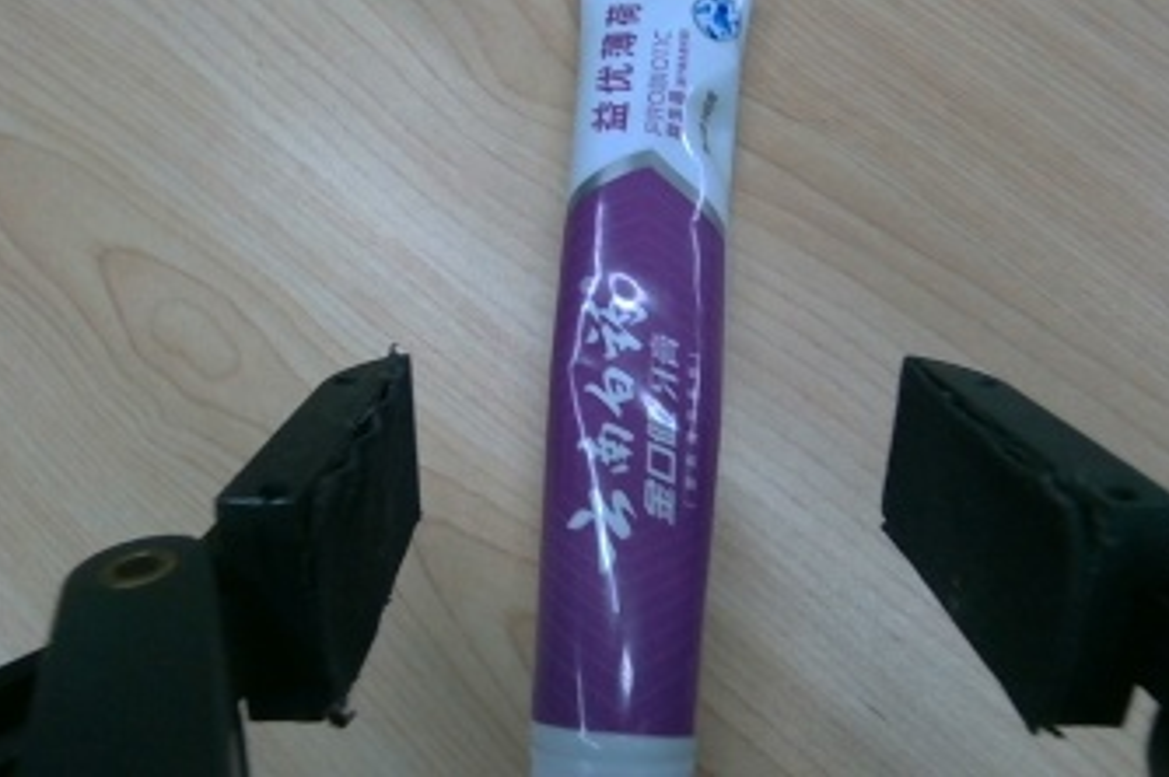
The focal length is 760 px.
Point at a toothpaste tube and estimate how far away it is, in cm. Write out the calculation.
Location: (635, 397)
Opposite edges: (550, 364), (721, 376)
Apparent size = sqrt((721 - 550)^2 + (376 - 364)^2) = 171 px
Real size: about 3.4 cm
Depth = focal length * real size / apparent size = 760 * 3.4 / 171 = 15.1 cm
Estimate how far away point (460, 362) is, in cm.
17.0
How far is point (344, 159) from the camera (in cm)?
18.3
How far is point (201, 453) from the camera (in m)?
0.164
